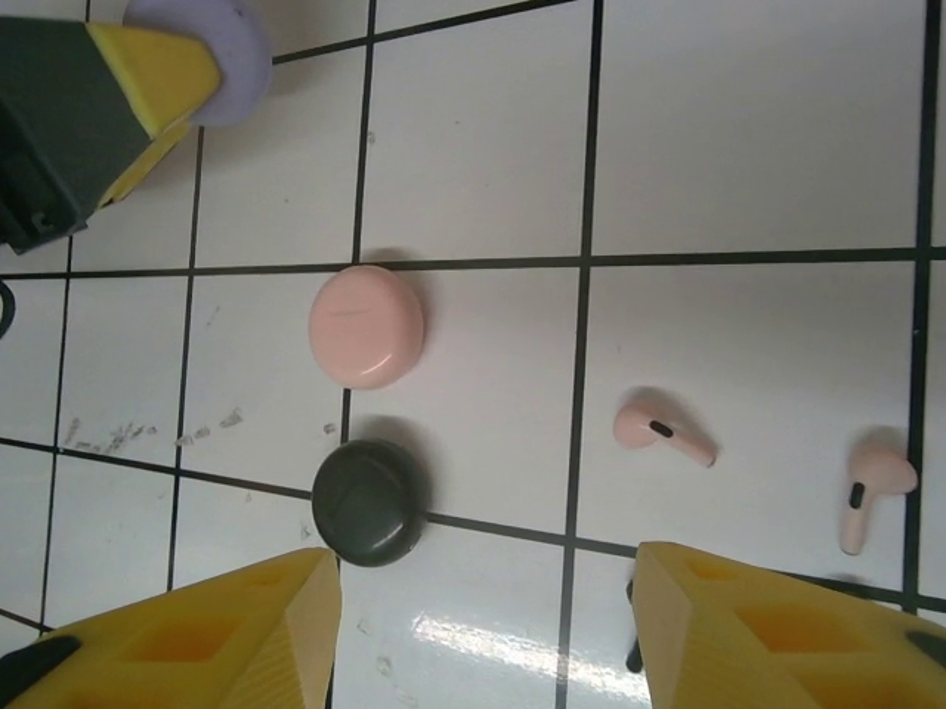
1. To pick up the pink case at x=367, y=325, how wide is it across in metres?
0.049 m.
2. Please identify which of the worktop at x=739, y=177 and the pink case at x=367, y=325 is nearest the camera.
The worktop.
3. In three-dimensional space, how far apart are the pink case at x=367, y=325 and the worktop at x=739, y=177 in metres?
0.140 m.
